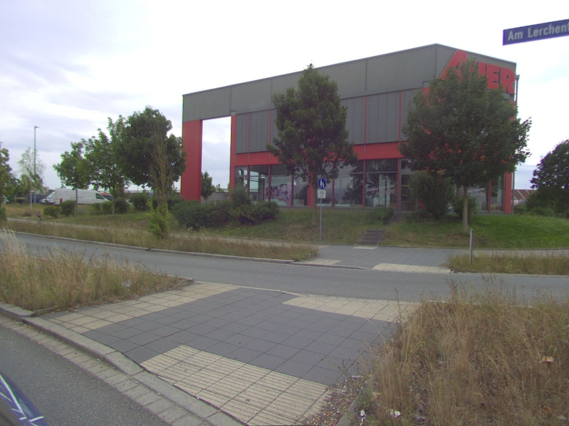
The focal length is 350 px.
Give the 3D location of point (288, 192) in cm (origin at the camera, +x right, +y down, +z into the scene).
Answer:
(37, -165, 2935)

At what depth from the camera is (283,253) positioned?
12.2m

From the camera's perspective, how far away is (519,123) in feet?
52.0

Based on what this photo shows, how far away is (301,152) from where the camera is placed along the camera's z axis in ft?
67.1

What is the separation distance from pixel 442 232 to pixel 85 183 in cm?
2611

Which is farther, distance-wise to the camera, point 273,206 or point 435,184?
point 273,206

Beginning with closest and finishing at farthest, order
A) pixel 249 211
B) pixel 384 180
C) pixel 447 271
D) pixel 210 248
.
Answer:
pixel 447 271, pixel 210 248, pixel 249 211, pixel 384 180

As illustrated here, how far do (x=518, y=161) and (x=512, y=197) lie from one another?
12357 millimetres

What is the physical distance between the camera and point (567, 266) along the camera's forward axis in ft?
33.0

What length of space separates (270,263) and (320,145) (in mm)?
10240

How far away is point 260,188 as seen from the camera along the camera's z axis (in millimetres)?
32872

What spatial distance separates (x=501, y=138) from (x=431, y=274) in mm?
8751

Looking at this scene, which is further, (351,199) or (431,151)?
(351,199)

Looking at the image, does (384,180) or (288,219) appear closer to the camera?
(288,219)

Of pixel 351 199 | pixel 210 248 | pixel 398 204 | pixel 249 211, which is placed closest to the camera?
pixel 210 248

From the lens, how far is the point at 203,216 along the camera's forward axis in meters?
22.4

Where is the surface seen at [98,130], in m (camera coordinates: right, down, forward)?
(-14.49, -6.24, 27.80)

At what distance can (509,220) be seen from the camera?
20327 millimetres

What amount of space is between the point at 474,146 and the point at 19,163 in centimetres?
3960

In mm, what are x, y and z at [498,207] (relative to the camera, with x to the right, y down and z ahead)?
(15577, -426, 25651)

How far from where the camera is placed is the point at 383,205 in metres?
23.2

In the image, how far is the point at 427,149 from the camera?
638 inches

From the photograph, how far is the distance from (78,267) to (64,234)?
13171 mm
